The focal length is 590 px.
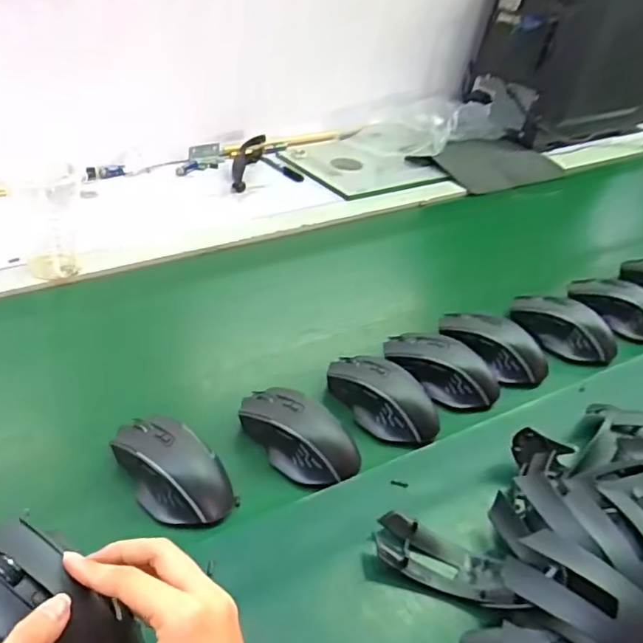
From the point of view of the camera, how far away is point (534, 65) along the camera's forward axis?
3.923 feet

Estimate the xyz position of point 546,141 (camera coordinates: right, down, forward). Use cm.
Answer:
(39.0, -31.7, 123.5)

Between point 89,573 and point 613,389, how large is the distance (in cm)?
62.9

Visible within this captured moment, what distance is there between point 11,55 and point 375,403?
693 millimetres

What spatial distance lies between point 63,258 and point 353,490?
1.445ft

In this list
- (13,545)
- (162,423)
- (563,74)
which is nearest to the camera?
(13,545)

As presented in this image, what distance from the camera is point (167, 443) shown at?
0.45m

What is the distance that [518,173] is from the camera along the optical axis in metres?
1.16

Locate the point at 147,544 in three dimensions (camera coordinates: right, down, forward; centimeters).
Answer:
(-9.3, 12.0, 29.2)

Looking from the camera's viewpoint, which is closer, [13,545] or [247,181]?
[13,545]

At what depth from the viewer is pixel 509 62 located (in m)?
1.24

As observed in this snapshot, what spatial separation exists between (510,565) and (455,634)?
6.1 cm

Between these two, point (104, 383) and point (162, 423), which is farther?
point (104, 383)

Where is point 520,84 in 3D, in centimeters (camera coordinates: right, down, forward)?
(33.7, -41.7, 122.3)

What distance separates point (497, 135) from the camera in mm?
1272

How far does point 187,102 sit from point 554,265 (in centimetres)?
60.3

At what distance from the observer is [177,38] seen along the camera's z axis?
0.93m

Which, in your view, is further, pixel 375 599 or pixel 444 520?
pixel 444 520

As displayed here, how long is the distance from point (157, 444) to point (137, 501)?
5.1cm

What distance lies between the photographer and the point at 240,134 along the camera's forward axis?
1077mm

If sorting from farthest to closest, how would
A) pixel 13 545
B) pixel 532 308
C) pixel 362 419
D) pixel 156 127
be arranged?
pixel 156 127, pixel 532 308, pixel 362 419, pixel 13 545

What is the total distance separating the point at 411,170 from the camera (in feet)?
3.60

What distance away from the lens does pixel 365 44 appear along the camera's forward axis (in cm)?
115.2
